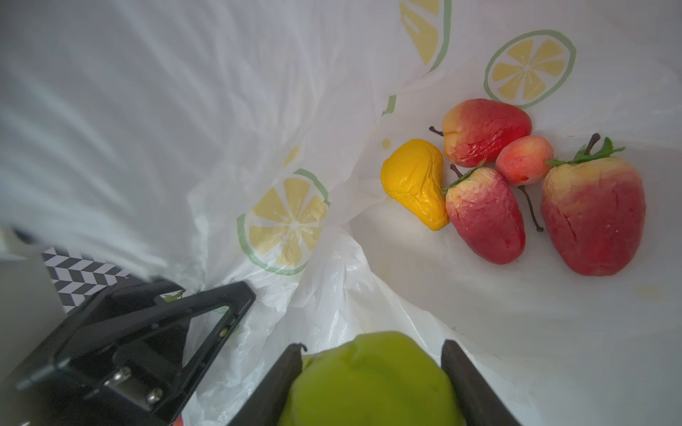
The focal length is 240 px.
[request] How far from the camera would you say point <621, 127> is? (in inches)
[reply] It's roughly 7.6 in from the lens.
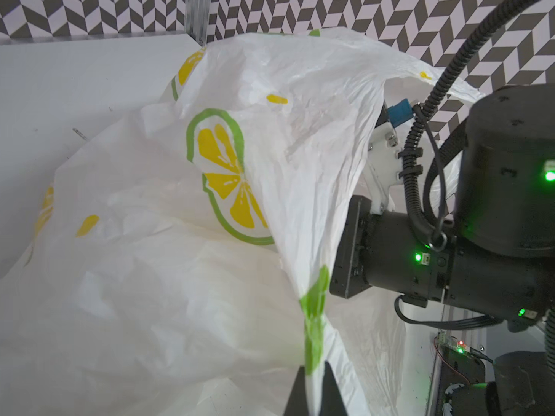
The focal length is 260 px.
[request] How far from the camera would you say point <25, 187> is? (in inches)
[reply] It's roughly 11.4 in from the lens.
